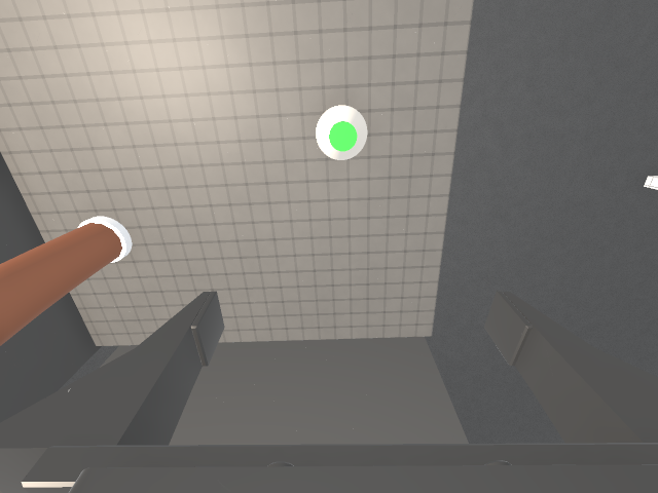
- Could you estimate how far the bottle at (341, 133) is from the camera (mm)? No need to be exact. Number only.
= 309
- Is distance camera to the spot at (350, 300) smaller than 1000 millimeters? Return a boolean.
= True
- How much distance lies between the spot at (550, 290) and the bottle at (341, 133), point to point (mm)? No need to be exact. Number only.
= 1856
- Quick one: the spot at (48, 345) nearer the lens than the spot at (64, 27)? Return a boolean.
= False
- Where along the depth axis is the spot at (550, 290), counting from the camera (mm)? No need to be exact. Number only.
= 1641
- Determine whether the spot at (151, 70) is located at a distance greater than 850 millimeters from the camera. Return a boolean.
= False
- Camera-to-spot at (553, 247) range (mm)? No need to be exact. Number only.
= 1532
